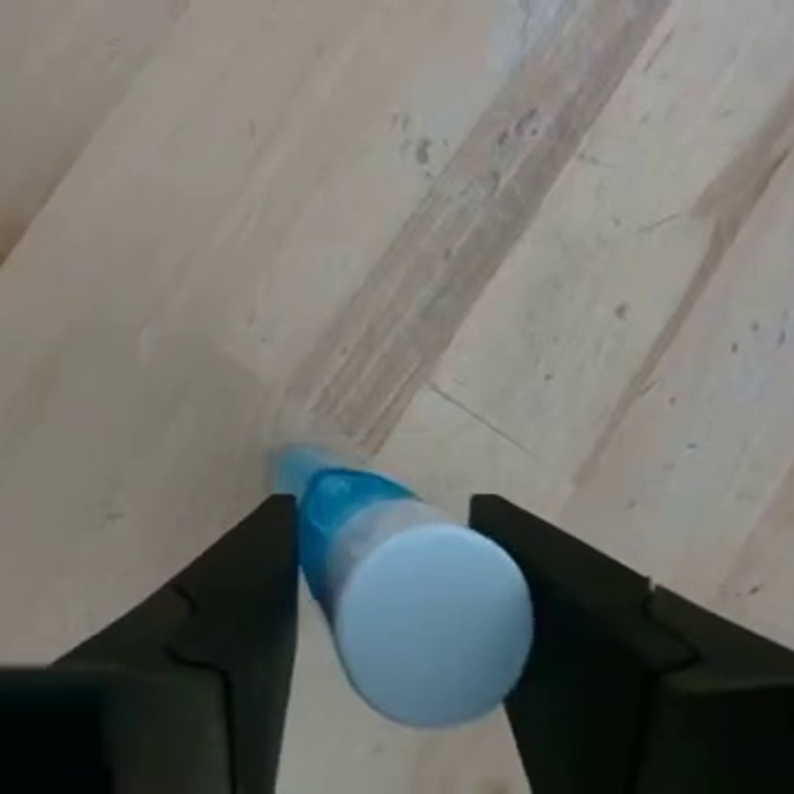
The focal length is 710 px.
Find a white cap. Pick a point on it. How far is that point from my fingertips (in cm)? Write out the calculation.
Where the fingertips would meet: at (383, 520), depth: about 10.9 cm
White cap: at (435, 596), depth: about 7.6 cm
Forward = object depth - fingertip depth = 7.6 - 10.9 = -3.3 cm
Right of the fingertips: about 0.3 cm
Down from the fingertips: about 0.3 cm
Total distance = sqrt(forward^2 + right^2 + down^2) = sqrt((-3.3)^2 + 0.3^2 + 0.3^2) = 3.3 cm
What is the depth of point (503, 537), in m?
0.089
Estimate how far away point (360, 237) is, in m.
0.168
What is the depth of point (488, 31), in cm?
17.2
